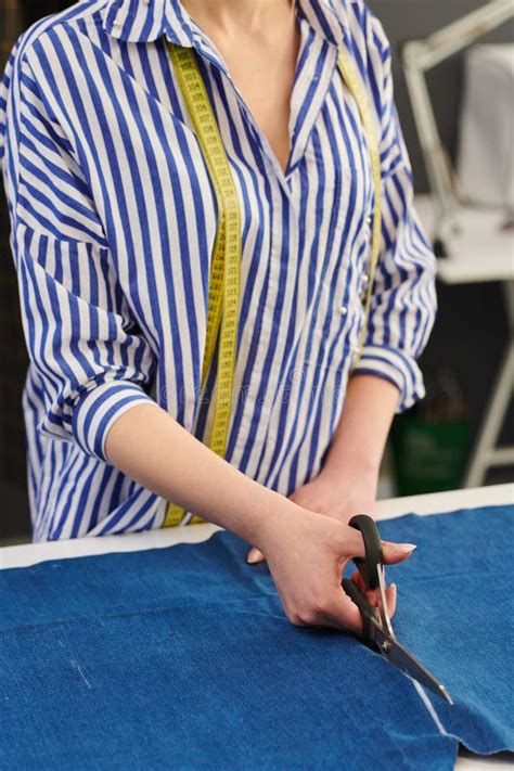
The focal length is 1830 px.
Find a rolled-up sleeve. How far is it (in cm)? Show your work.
Position in the image: (399, 249)
Edge pixels: (370, 12), (406, 409)
Apparent size = sqrt((406 - 370)^2 + (409 - 12)^2) = 399 px
Actual size: about 47.5 cm
Distance = focal length * actual size / apparent size = 1830 * 47.5 / 399 = 217.9 cm
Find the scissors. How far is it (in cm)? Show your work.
Position in the image: (381, 614)
Edge pixels: (350, 521), (450, 703)
Apparent size = sqrt((450 - 350)^2 + (703 - 521)^2) = 208 px
Actual size: about 19.9 cm
Distance = focal length * actual size / apparent size = 1830 * 19.9 / 208 = 175.1 cm
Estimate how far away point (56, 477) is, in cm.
212.2
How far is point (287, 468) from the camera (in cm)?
211.7
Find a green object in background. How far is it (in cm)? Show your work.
Position in the image: (428, 453)
Edge pixels: (399, 495), (460, 419)
Apparent size = sqrt((460 - 399)^2 + (495 - 419)^2) = 97 px
Actual size: about 20.0 cm
Distance = focal length * actual size / apparent size = 1830 * 20.0 / 97 = 377.3 cm
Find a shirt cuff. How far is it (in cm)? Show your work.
Position in the image: (103, 413)
Edge pixels: (77, 442), (130, 383)
Apparent size = sqrt((130 - 77)^2 + (442 - 383)^2) = 79 px
Actual size: about 8.3 cm
Distance = focal length * actual size / apparent size = 1830 * 8.3 / 79 = 192.3 cm
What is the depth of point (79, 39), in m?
1.909
